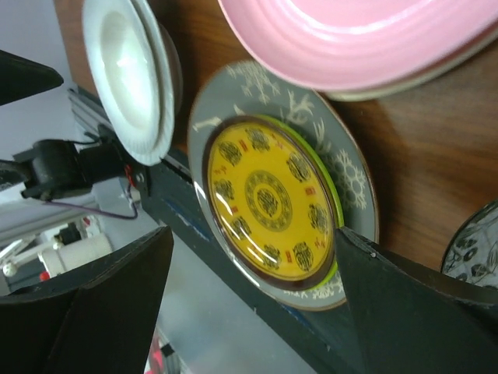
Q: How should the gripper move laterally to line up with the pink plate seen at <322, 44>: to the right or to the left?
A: right
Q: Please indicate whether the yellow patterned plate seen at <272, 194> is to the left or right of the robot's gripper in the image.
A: right
